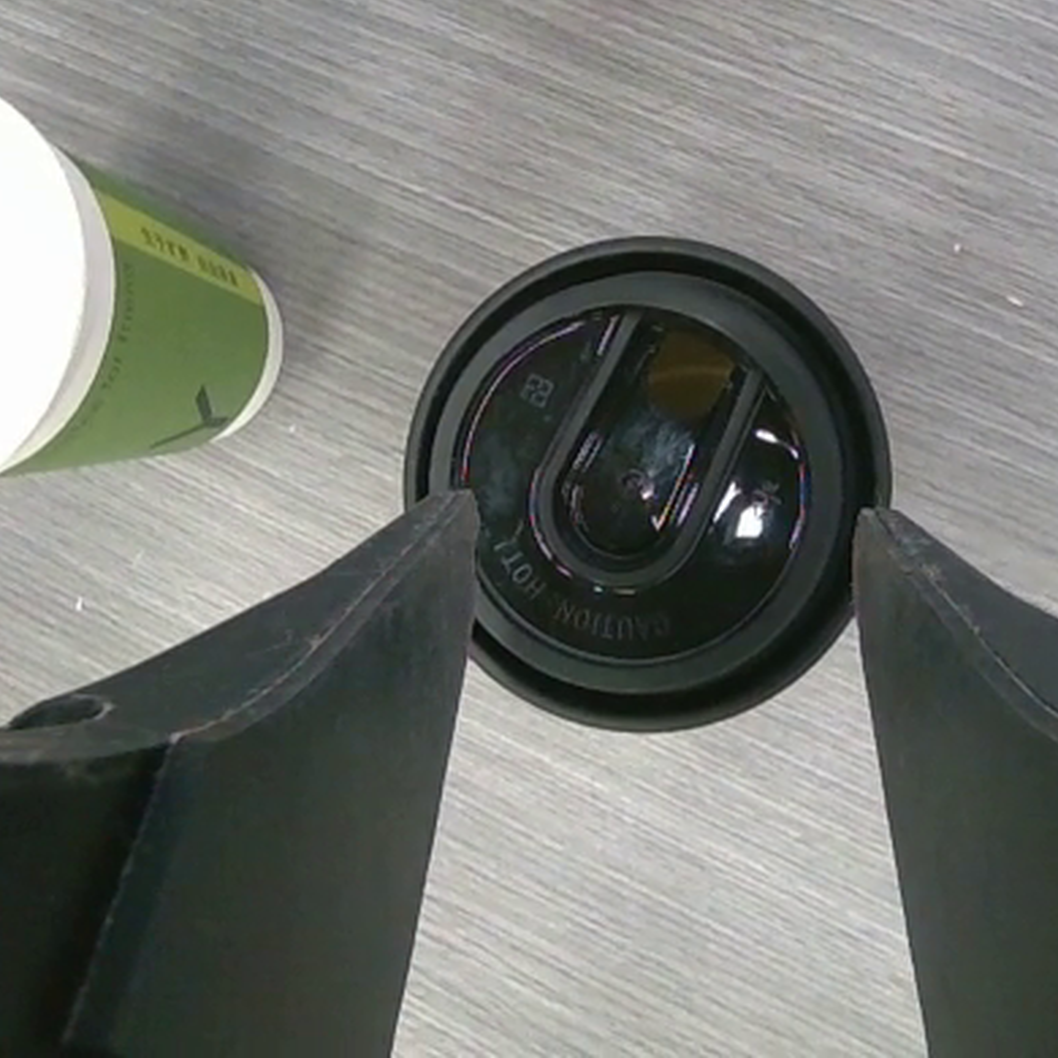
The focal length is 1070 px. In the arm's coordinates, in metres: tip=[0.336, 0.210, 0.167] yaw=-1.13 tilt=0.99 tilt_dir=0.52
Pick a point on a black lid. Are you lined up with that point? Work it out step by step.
Black lid: pixel (660, 427)
Going straight down, the gripper lands at: (687, 532)
Offset right in the picture ≈ -0.005 m
Offset up in the picture ≈ 0.018 m
Picture right, in the arm's axes = (cos(yaw), sin(yaw)) = (cos(-1.13), sin(-1.13)) = (0.427, -0.904)
Picture up, in the arm's axes = (-sin(yaw), cos(yaw)) = (0.904, 0.427)
Move = offset right · picture right + offset up · picture up = -0.005 · (0.427, -0.904) + 0.018 · (0.904, 0.427) = (0.014, 0.012) m
New position = tip + move = (0.336, 0.210) + (0.014, 0.012) = (0.350, 0.222) m
Length of the move = √(0.014² + 0.012²) = 0.018 m
Lined up (within 0.02 m)? 0.018 < 0.02, so yes
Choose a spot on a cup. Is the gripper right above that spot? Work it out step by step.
Cup: pixel (14, 318)
Going straight down, the gripper lands at: (687, 532)
Offset right in the picture ≈ -0.135 m
Offset up in the picture ≈ 0.040 m
Picture right, in the arm's axes = (cos(yaw), sin(yaw)) = (cos(-1.13), sin(-1.13)) = (0.427, -0.904)
Picture up, in the arm's axes = (-sin(yaw), cos(yaw)) = (0.904, 0.427)
Move = offset right · picture right + offset up · picture up = -0.135 · (0.427, -0.904) + 0.040 · (0.904, 0.427) = (-0.021, 0.139) m
New position = tip + move = (0.336, 0.210) + (-0.021, 0.139) = (0.315, 0.349) m
Length of the move = √((-0.021)² + 0.139²) = 0.141 m
Lined up (within 0.02 m)? 0.141 ≥ 0.02, so no
